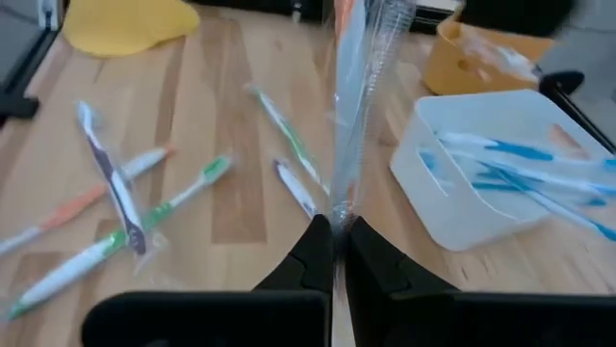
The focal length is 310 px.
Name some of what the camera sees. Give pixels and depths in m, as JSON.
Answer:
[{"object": "white tray", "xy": [500, 164], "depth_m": 0.310}, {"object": "wooden table", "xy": [171, 249], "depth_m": 0.249}]

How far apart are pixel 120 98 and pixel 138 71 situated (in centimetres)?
5.1

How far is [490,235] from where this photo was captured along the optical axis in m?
0.274

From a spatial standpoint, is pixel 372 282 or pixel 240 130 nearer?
pixel 372 282

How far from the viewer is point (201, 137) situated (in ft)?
1.064

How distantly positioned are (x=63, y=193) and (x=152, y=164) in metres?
0.072

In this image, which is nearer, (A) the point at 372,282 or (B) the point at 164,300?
(B) the point at 164,300

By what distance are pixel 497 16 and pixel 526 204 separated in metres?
0.234

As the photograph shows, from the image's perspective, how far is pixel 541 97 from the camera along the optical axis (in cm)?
36.1

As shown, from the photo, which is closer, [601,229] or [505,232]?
[601,229]

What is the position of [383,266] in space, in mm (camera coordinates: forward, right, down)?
(69, 17, 20)

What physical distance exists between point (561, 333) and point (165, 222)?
0.886 ft

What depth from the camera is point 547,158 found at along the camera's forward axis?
0.302 metres

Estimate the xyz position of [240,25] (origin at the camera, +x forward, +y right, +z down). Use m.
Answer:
(0.471, -0.103, -0.226)

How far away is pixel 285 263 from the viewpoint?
7.0cm

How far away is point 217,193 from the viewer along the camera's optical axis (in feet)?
0.945

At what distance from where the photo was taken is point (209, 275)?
0.795 ft

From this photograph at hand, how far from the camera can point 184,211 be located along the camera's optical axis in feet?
0.887
